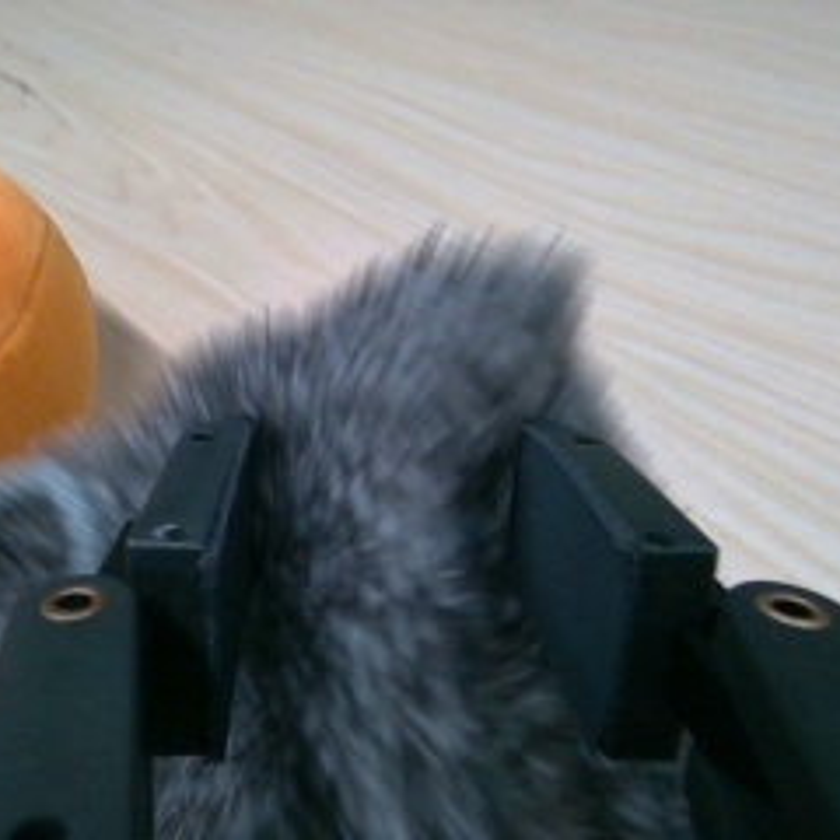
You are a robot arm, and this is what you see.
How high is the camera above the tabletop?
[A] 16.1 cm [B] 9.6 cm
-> [A] 16.1 cm
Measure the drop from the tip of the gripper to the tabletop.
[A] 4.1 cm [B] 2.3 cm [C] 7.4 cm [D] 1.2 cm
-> [C] 7.4 cm
